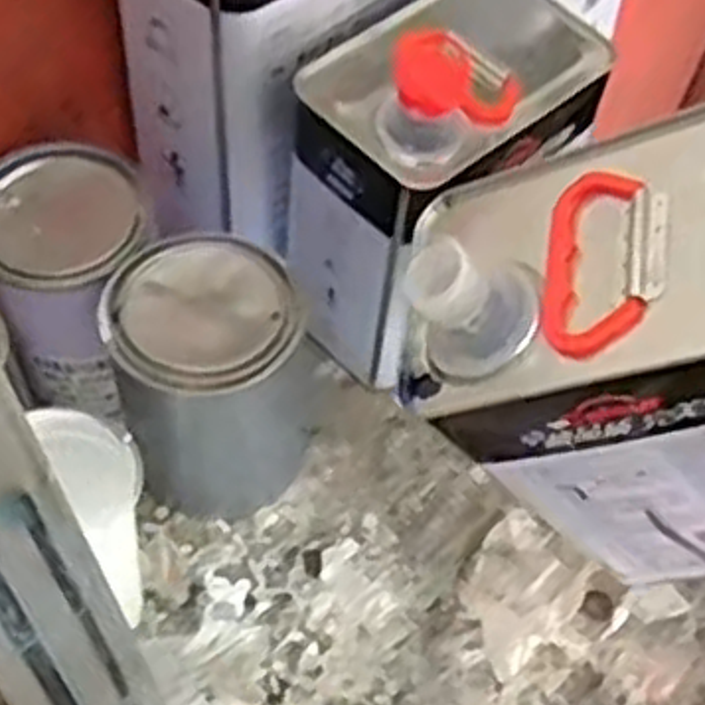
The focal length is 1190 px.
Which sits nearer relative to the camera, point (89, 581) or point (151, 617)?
point (89, 581)

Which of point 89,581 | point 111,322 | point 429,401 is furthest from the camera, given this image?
point 111,322

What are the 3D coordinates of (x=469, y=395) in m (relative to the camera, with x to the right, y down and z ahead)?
(0.043, 0.017, 0.444)

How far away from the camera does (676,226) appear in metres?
0.422

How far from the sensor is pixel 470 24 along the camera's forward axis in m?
0.722

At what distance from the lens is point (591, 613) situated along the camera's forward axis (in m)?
0.670

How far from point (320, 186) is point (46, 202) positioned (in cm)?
15.3

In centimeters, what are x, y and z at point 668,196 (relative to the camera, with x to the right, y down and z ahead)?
(11.2, -5.5, 43.3)

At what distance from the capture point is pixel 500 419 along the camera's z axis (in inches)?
17.44

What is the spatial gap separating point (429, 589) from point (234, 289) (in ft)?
0.669

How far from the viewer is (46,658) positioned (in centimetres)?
25.9

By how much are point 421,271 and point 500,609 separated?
0.293 metres

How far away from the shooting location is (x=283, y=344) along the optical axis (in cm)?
61.1

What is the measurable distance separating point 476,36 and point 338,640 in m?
0.357

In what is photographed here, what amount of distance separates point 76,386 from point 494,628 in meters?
0.285

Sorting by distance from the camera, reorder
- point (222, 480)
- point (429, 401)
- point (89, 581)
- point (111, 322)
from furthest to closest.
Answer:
1. point (222, 480)
2. point (111, 322)
3. point (429, 401)
4. point (89, 581)

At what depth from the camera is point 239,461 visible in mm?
697

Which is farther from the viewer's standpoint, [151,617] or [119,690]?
[151,617]

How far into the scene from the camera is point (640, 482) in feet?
1.531

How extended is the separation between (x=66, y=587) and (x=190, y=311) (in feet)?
1.227

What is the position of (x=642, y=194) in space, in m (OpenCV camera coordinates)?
(0.105, -0.056, 0.440)

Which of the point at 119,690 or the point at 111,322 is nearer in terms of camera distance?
the point at 119,690

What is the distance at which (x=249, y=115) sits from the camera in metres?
0.676
